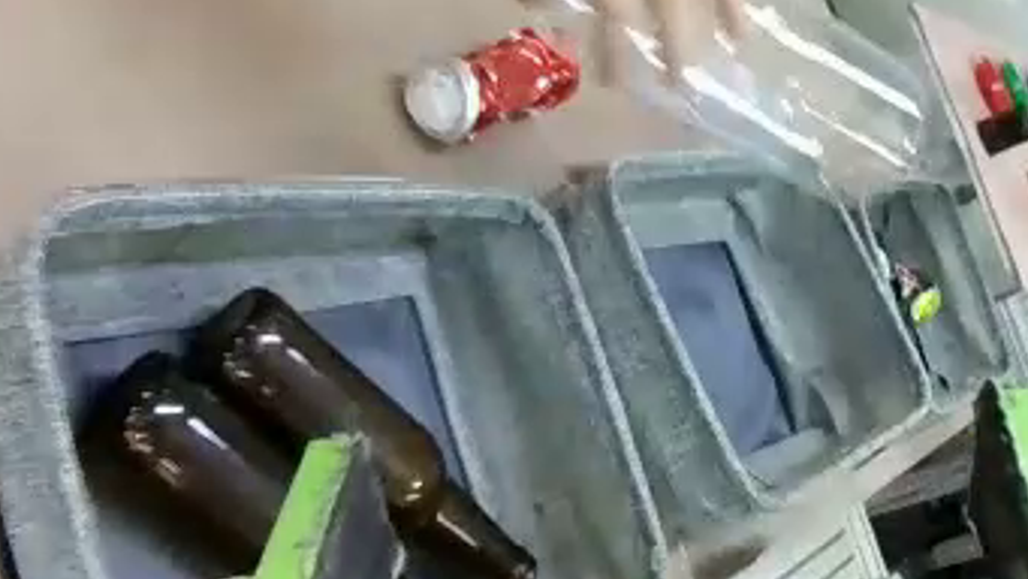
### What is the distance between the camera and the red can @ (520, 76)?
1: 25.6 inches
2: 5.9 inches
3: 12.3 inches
1

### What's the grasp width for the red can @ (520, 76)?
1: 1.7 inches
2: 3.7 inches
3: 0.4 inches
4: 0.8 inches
1

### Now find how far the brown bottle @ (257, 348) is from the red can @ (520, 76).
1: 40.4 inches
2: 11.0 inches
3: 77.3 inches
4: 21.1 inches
2

